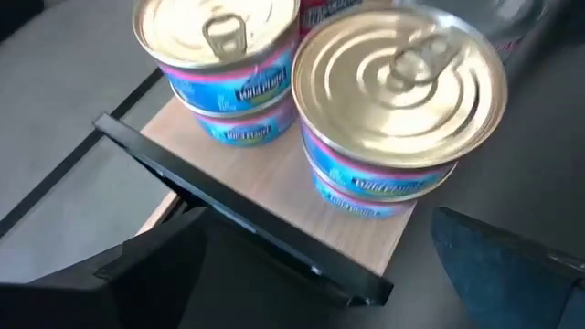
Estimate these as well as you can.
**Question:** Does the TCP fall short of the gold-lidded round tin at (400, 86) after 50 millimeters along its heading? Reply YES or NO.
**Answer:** NO

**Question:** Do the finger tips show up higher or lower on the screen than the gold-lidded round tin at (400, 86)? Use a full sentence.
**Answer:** In the shot, the finger tips appear lower than the gold-lidded round tin at (400, 86).

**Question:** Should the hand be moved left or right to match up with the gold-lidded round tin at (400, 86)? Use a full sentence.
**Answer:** Relative to my fingers, the gold-lidded round tin at (400, 86) is on my right.

